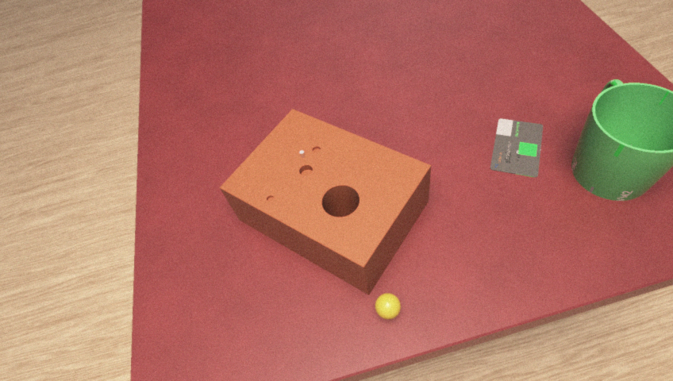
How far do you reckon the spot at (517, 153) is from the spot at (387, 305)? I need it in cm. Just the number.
25.7
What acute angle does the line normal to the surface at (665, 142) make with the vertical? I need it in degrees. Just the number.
86
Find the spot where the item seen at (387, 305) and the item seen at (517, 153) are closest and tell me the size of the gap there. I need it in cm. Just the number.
20.3
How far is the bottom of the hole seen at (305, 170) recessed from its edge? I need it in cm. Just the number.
0.8
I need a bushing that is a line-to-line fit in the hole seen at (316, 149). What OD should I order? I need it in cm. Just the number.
1.0
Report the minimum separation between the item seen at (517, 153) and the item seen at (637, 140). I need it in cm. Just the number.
3.5
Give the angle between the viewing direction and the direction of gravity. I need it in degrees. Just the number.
36
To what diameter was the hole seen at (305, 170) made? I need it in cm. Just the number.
1.5
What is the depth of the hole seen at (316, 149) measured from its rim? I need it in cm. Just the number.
0.4
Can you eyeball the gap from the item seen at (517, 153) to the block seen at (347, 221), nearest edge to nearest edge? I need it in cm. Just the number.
8.8
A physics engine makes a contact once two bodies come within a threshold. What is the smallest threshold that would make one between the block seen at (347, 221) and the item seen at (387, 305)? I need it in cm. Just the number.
1.3
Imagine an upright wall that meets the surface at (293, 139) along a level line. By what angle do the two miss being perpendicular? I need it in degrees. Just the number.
0
